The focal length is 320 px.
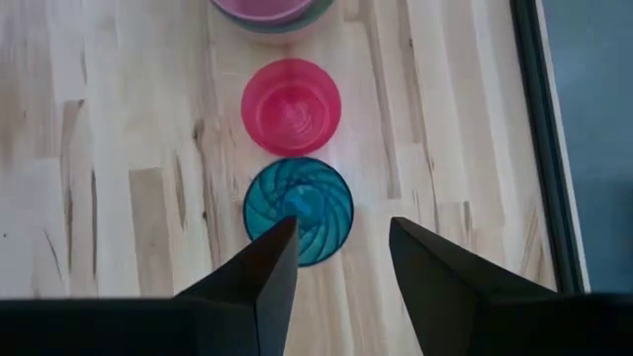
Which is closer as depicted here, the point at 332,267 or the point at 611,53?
the point at 332,267

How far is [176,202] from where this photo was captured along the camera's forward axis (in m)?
0.416

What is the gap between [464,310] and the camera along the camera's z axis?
0.064 m

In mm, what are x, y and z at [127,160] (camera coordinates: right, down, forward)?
(-248, -24, 417)

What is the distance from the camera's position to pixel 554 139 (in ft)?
1.373

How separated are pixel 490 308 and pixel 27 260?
54.7 centimetres

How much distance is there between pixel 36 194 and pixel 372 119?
0.450m

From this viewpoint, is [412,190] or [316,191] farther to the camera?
[412,190]

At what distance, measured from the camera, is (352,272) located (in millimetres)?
419

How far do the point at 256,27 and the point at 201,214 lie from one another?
24.2cm

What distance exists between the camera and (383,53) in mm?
427

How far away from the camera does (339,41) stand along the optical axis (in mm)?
427

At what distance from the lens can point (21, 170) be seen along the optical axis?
414 mm

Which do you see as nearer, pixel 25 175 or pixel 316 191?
pixel 316 191

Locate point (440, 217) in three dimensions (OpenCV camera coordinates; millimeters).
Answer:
(165, 50, 428)

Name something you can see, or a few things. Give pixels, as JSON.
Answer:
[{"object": "tall teal cup", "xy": [300, 210]}]

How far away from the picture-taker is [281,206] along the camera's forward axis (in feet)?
0.868

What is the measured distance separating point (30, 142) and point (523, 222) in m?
0.663
